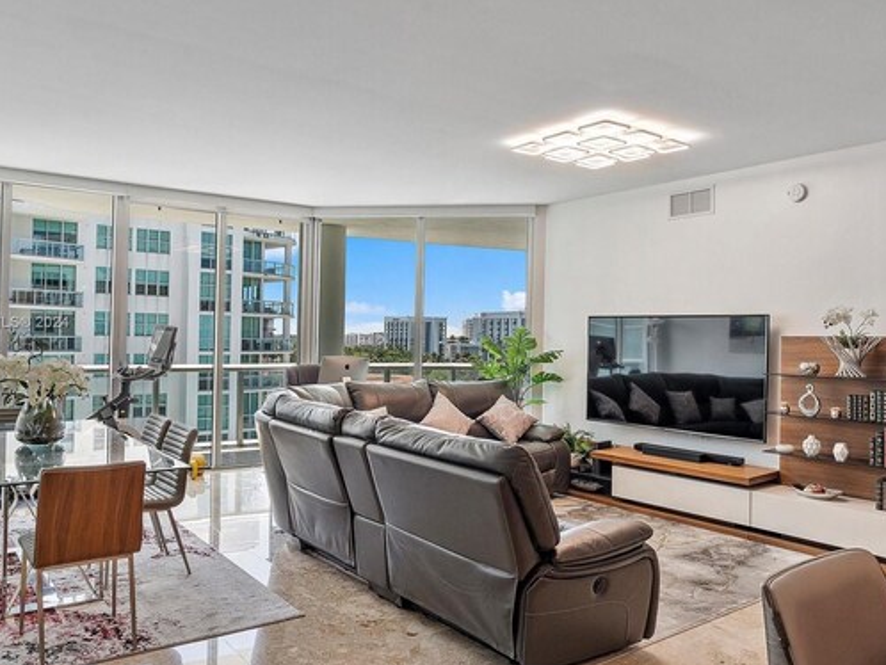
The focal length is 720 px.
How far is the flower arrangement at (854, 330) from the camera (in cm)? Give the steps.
Opposite edges: (821, 322), (877, 322)
Real span ≈ 37.5 cm
Span in pixels = 877 - 821 = 56 px
Distance = focal length · real span / span in pixels = 720 · 37.5 / 56 = 482.1 cm
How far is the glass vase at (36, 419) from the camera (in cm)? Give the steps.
Opposite edges: (15, 424), (63, 424)
Real span ≈ 25.8 cm
Span in pixels = 63 - 15 = 48 px
Distance = focal length · real span / span in pixels = 720 · 25.8 / 48 = 387.0 cm
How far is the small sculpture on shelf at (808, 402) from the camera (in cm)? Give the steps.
Opposite edges: (808, 383), (808, 417)
Real span ≈ 24.3 cm
Span in pixels = 417 - 383 = 34 px
Distance = focal length · real span / span in pixels = 720 · 24.3 / 34 = 514.6 cm
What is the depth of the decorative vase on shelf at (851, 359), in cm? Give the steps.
Opposite edges: (823, 341), (880, 341)
Real span ≈ 38.1 cm
Span in pixels = 880 - 823 = 57 px
Distance = focal length · real span / span in pixels = 720 · 38.1 / 57 = 481.3 cm
